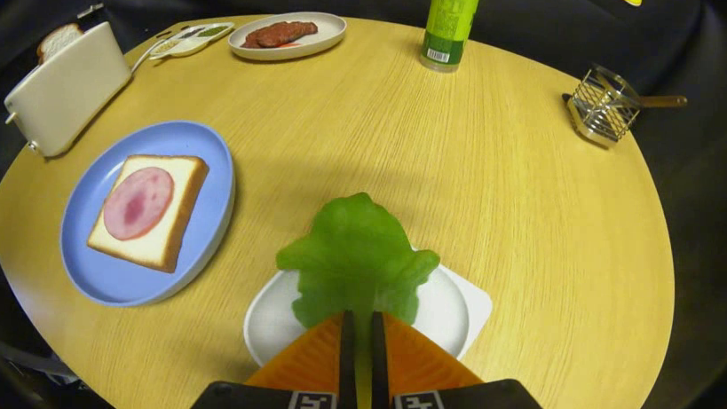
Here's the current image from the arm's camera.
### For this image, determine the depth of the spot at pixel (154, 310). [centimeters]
about 17.1 centimeters

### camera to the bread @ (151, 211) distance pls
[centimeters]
about 19.0 centimeters

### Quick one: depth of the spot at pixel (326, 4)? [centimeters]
about 51.4 centimeters

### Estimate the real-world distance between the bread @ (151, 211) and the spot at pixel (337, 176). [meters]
about 0.164 meters

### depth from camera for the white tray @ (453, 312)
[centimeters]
about 17.5 centimeters

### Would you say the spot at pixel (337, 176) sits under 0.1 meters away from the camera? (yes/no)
no

